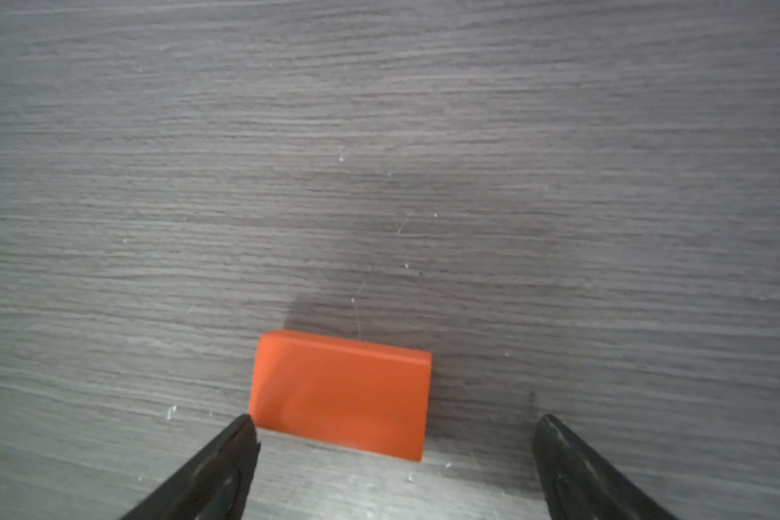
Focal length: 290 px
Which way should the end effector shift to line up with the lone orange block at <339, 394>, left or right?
left
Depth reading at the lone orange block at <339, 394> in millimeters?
90
